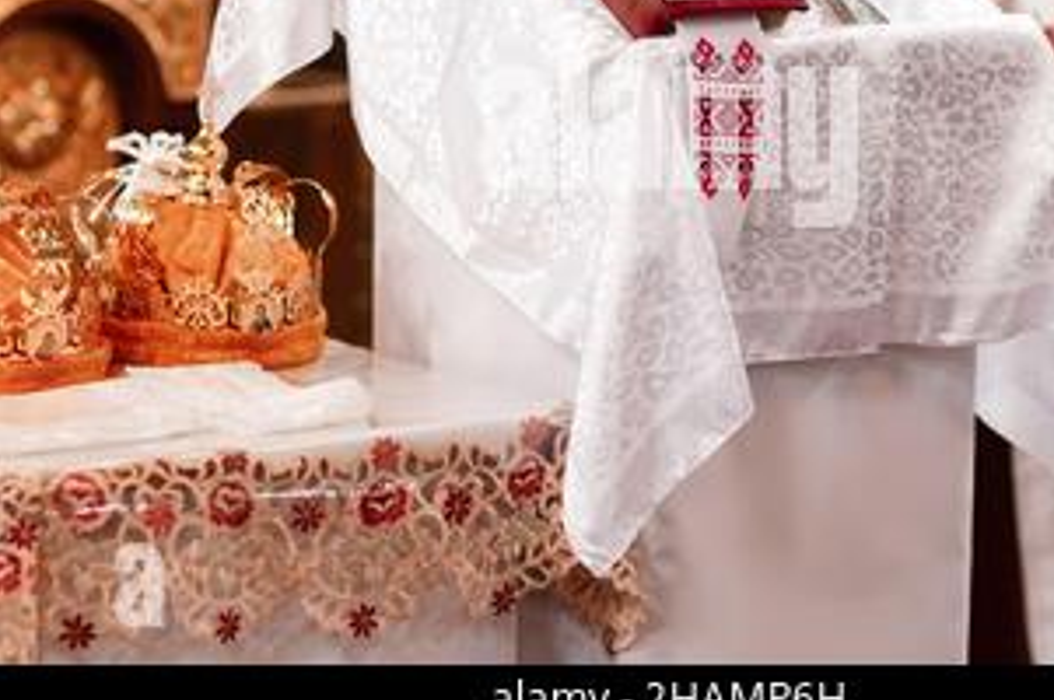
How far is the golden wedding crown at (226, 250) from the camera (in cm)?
367.0
